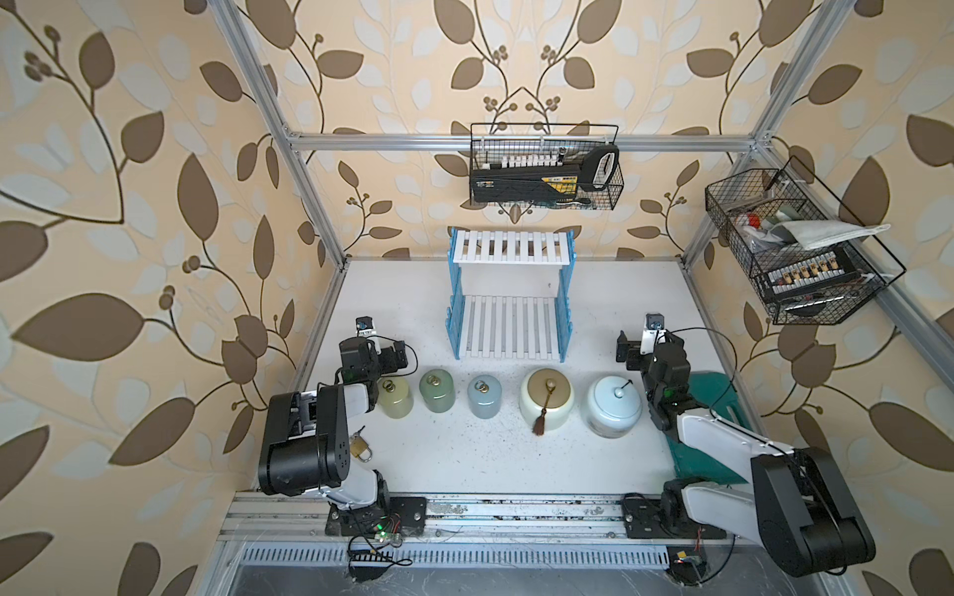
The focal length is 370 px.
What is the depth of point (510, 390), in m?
0.938
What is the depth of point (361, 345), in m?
0.756
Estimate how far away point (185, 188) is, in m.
0.642
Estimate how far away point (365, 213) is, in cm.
112.6
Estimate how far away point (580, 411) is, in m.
0.903
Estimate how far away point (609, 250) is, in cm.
123.2
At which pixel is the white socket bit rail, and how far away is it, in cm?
(508, 162), 84.5 cm
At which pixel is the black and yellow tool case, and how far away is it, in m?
(597, 172), 0.884 m
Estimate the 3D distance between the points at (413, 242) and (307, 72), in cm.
52.9
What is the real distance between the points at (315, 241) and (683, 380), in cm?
105.8
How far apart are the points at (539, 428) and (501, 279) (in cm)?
49.8
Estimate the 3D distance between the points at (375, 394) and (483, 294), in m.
0.477
